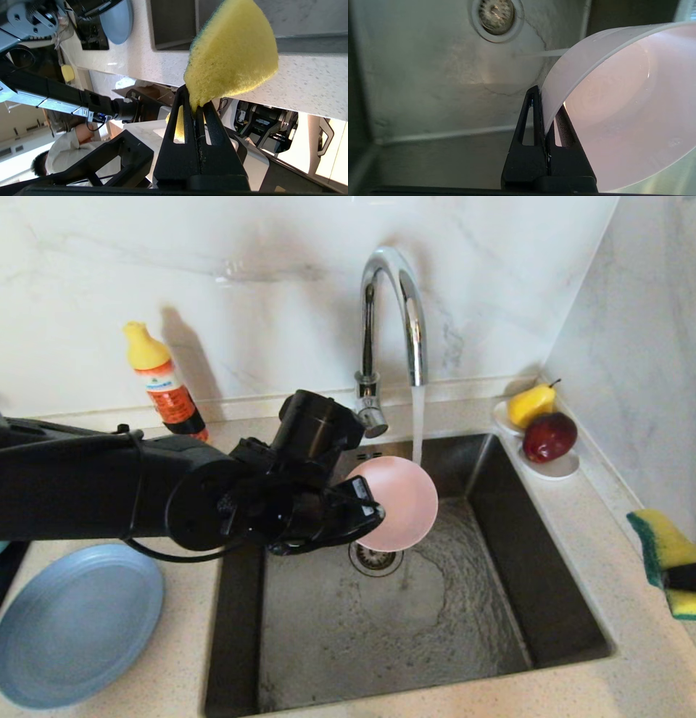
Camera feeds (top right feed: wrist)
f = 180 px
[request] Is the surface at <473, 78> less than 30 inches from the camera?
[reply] Yes.
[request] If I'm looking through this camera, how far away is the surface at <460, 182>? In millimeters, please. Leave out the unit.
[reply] 315
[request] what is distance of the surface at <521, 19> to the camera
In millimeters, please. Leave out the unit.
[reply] 409
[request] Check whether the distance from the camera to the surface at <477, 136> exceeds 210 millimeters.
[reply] Yes.
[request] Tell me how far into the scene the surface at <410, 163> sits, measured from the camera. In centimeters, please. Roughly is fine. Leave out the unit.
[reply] 33
